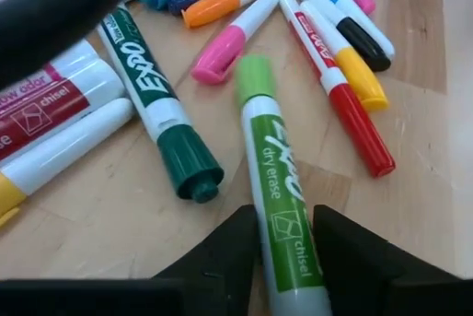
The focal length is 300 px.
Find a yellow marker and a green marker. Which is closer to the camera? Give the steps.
Yellow marker: at (361, 77), depth ≈ 13.2 cm
Green marker: at (297, 293), depth ≈ 7.7 cm
Comparison: 7.7 < 13.2
Answer: green marker
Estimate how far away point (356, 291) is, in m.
0.072
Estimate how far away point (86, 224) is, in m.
0.095
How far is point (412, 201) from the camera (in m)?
0.111
